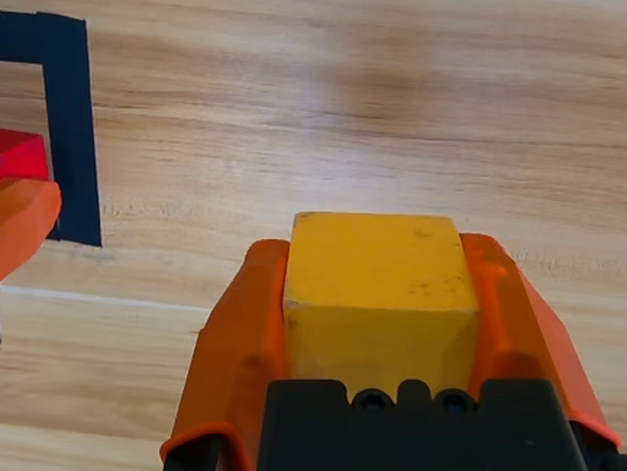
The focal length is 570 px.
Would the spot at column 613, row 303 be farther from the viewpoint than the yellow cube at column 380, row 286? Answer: yes
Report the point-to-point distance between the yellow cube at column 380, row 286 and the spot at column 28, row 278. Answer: 9 in
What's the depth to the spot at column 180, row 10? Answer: 9 in
